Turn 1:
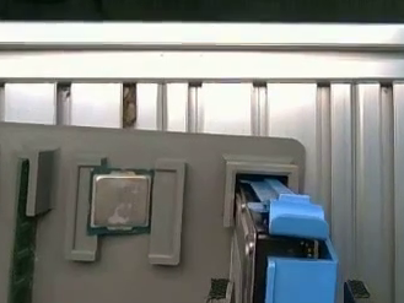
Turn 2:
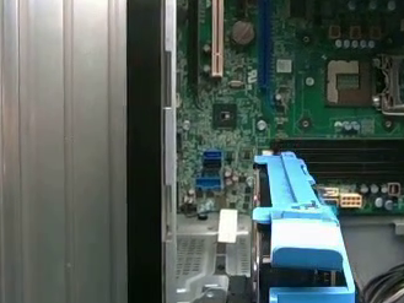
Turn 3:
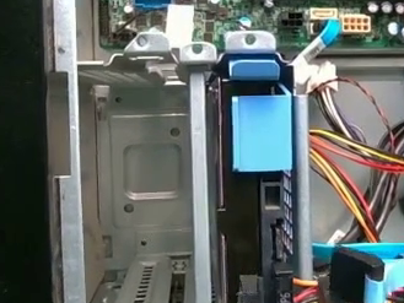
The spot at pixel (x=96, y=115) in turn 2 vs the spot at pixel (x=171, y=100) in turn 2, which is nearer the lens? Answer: The spot at pixel (x=171, y=100) in turn 2
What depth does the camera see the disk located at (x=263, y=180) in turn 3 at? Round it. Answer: 17 cm
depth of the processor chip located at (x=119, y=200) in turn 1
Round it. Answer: 29 cm
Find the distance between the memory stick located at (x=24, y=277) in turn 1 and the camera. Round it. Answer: 29 cm
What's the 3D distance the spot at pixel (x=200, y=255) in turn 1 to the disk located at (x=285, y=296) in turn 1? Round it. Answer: 16 cm
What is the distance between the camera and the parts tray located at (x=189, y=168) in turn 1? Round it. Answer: 29 cm
